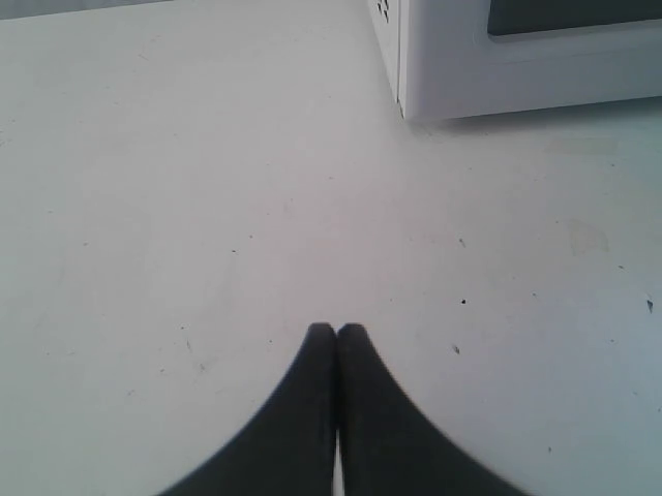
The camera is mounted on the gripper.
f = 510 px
- camera depth of the spot at pixel (257,133): 44.4 centimetres
- closest to lens, the spot at pixel (643,310) or the spot at pixel (493,429): The spot at pixel (493,429)
- the spot at pixel (643,310) distance from the spot at pixel (87,16): 66.9 centimetres
